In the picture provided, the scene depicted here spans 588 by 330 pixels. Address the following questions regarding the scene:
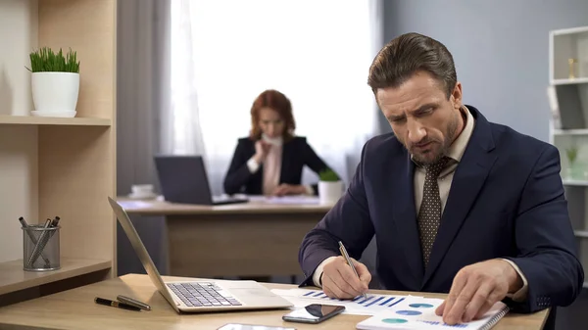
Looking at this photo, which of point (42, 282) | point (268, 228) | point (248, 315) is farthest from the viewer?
point (268, 228)

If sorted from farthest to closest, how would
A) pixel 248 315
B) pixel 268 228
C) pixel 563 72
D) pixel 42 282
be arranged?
pixel 563 72
pixel 268 228
pixel 42 282
pixel 248 315

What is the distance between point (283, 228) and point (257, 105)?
1.47 meters

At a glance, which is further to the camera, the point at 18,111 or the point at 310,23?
the point at 310,23

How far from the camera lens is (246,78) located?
614cm

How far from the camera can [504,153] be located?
2.05 metres

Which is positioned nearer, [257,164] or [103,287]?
[103,287]

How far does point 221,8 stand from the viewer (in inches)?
241

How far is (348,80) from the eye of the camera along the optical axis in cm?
617

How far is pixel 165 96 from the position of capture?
240 inches

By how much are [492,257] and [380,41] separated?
14.2 feet

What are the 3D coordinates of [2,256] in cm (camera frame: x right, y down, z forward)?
(-79, 25, 217)

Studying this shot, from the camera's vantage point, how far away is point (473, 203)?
2.03 m

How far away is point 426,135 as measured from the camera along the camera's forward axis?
1.96 meters

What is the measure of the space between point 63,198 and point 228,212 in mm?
2101

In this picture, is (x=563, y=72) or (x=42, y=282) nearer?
(x=42, y=282)

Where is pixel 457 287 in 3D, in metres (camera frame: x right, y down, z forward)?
(0.33, 0.24, 1.59)

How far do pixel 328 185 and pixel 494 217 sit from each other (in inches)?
104

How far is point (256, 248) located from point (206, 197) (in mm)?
398

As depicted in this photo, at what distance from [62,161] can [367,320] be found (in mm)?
1118

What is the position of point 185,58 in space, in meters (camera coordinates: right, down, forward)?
(-0.82, -0.81, 6.06)

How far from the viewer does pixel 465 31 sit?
610 centimetres

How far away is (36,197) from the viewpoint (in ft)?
7.55
